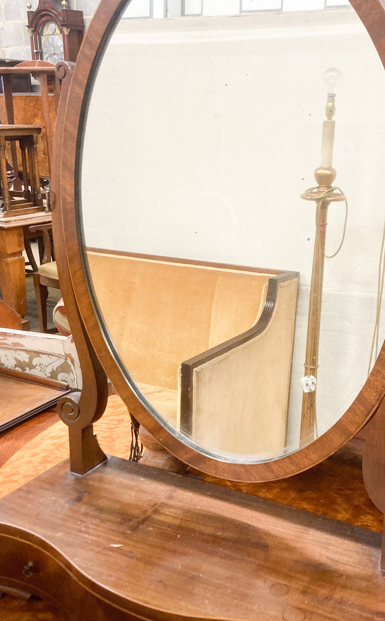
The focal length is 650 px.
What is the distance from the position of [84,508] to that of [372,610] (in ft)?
1.15

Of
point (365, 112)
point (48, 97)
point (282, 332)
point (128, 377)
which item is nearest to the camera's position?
point (365, 112)

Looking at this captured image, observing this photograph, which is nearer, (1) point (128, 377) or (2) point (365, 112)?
(2) point (365, 112)

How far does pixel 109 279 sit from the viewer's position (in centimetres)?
77

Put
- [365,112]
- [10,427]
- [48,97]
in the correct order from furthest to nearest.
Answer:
[48,97], [10,427], [365,112]

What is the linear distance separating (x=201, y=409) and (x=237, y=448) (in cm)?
6

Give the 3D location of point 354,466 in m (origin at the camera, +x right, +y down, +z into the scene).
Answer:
(0.26, 0.25, 1.04)

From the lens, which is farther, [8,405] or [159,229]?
[8,405]

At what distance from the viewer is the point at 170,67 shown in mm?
664

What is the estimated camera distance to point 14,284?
2.83 metres

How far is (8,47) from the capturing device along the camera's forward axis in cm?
503

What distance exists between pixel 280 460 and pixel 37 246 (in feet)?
14.4

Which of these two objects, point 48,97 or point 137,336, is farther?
point 48,97

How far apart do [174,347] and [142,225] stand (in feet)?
0.46

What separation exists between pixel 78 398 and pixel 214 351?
0.23 metres

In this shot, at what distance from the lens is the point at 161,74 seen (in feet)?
2.20

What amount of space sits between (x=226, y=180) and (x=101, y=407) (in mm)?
343

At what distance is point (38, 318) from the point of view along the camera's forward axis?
10.5 feet

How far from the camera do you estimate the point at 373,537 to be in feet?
2.21

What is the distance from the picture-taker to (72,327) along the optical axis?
0.80m

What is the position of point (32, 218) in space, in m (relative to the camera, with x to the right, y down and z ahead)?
(-0.69, -0.40, 2.87)

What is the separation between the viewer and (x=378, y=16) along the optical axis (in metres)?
0.53

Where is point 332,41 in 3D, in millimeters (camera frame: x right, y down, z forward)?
(121, -232, 563)
